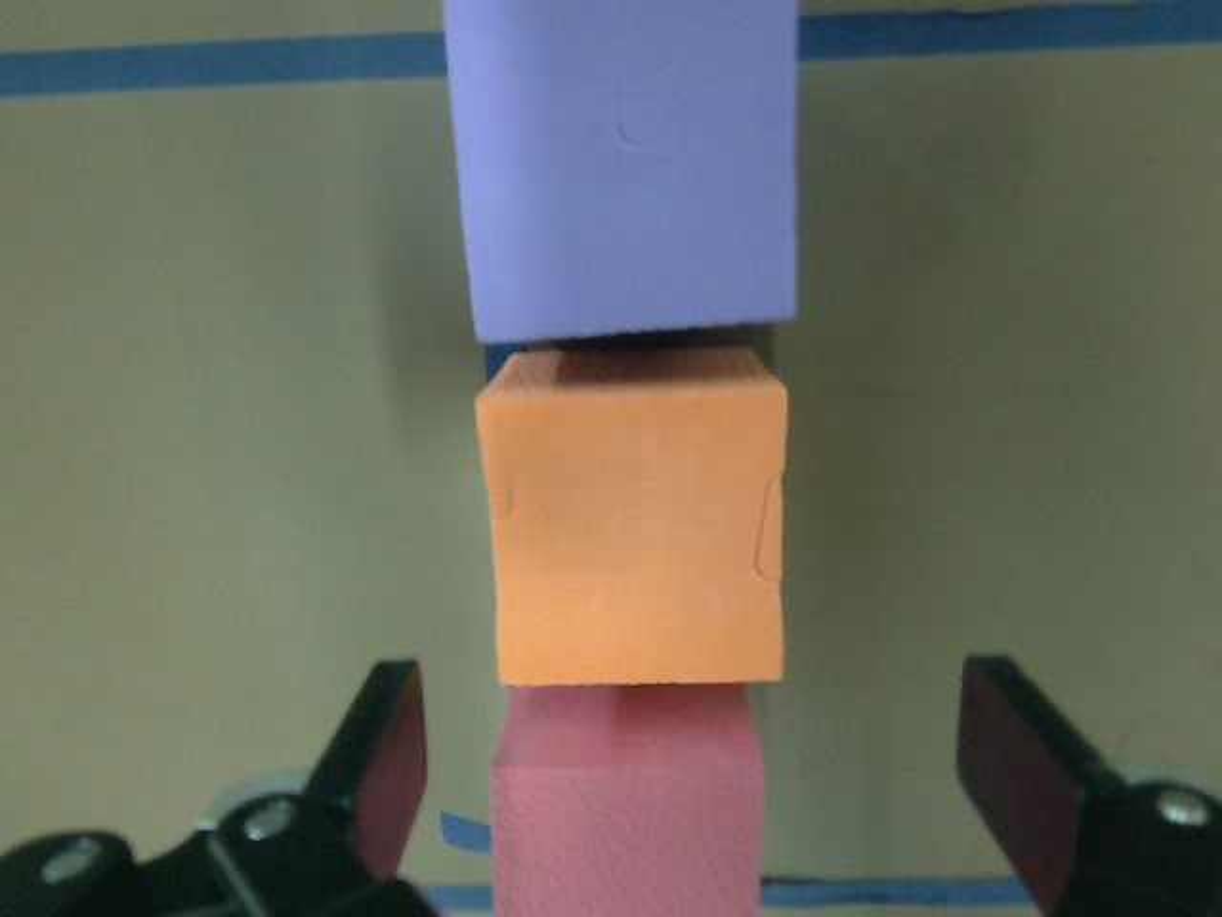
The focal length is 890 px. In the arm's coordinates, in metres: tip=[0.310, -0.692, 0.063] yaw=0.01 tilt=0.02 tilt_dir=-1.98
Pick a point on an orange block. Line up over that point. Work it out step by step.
Orange block: at (634, 463)
Going straight down, the gripper lands at: (687, 634)
Gap right in the image ~ -0.010 m
Gap up in the image ~ 0.034 m
Image right, in the arm's axes = (cos(yaw), sin(yaw)) = (cos(0.01), sin(0.01)) = (1.000, 0.010)
Image up, in the arm's axes = (-sin(yaw), cos(yaw)) = (-0.010, 1.000)
Move = gap right * image right + gap up * image up = -0.010 * (1.000, 0.010) + 0.034 * (-0.010, 1.000) = (-0.010, 0.034) m
Target = tip + move = (0.310, -0.692) + (-0.010, 0.034) = (0.300, -0.658) m
Length of the move = sqrt((-0.010)**2 + 0.034**2) = 0.035 m
Lined up before moving (within 0.02 m)? 0.035 >= 0.02, so no
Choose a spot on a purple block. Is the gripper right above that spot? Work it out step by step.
Purple block: at (625, 134)
Going straight down, the gripper lands at: (687, 634)
Gap right in the image ~ -0.010 m
Gap up in the image ~ 0.093 m
Image right, in the arm's axes = (cos(yaw), sin(yaw)) = (cos(0.01), sin(0.01)) = (1.000, 0.010)
Image up, in the arm's axes = (-sin(yaw), cos(yaw)) = (-0.010, 1.000)
Move = gap right * image right + gap up * image up = -0.010 * (1.000, 0.010) + 0.093 * (-0.010, 1.000) = (-0.011, 0.093) m
Target = tip + move = (0.310, -0.692) + (-0.011, 0.093) = (0.299, -0.599) m
Length of the move = sqrt((-0.011)**2 + 0.093**2) = 0.094 m
Lined up (within 0.02 m)? 0.094 >= 0.02, so no
